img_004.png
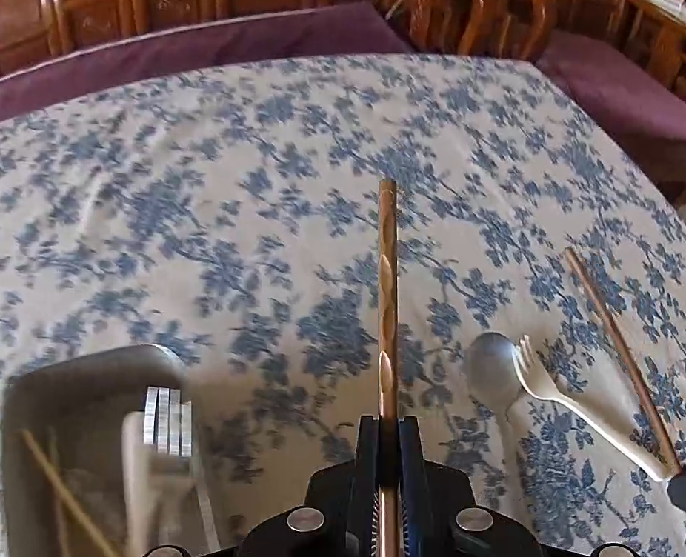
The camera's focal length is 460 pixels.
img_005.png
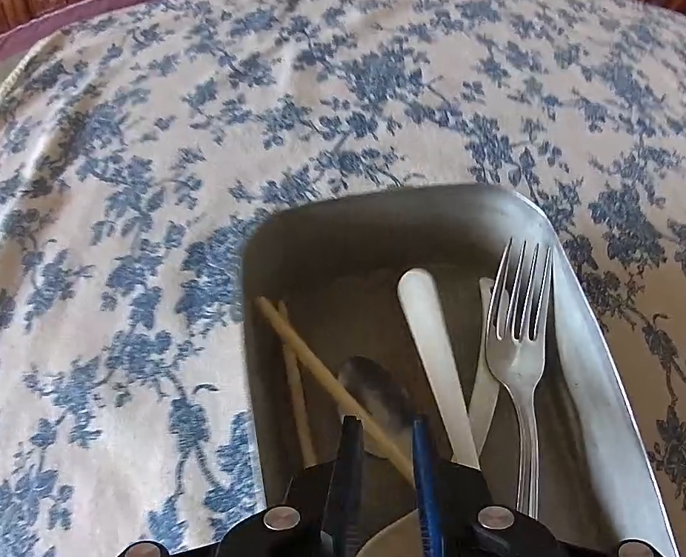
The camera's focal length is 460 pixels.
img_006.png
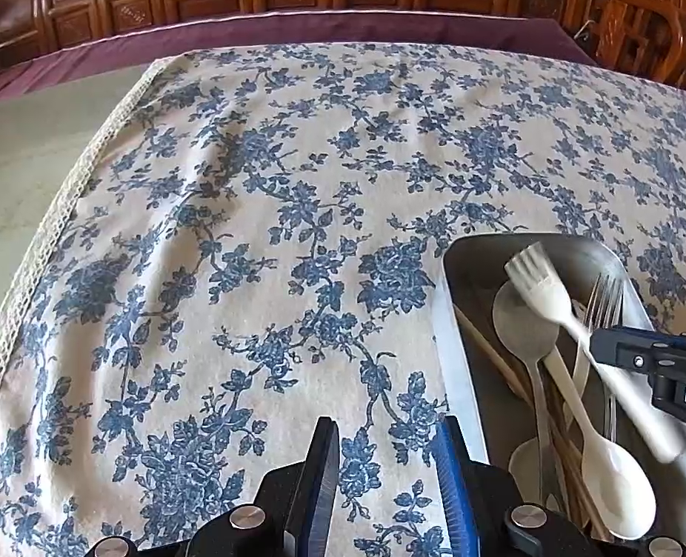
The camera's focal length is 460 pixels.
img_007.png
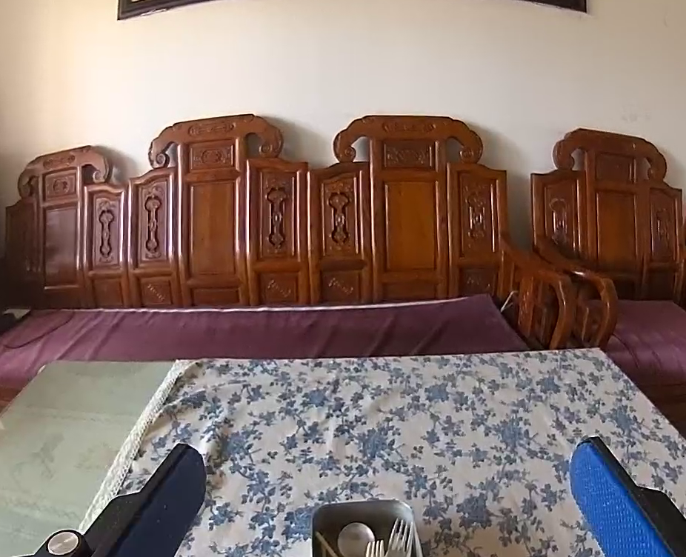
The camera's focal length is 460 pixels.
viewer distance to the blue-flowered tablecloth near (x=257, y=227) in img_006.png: 35.3 centimetres
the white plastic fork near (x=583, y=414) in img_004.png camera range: 26.6 centimetres
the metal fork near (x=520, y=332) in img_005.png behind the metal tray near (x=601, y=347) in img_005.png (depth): 3.0 centimetres
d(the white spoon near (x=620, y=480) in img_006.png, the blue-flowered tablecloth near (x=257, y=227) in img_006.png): 30.3 centimetres
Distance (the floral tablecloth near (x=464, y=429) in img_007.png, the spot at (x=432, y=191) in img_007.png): 101.9 centimetres
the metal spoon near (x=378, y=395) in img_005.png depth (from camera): 16.6 centimetres
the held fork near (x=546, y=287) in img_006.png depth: 24.9 centimetres
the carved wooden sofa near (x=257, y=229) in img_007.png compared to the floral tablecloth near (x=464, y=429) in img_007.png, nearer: the floral tablecloth
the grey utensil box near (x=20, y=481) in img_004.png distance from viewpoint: 19.4 centimetres
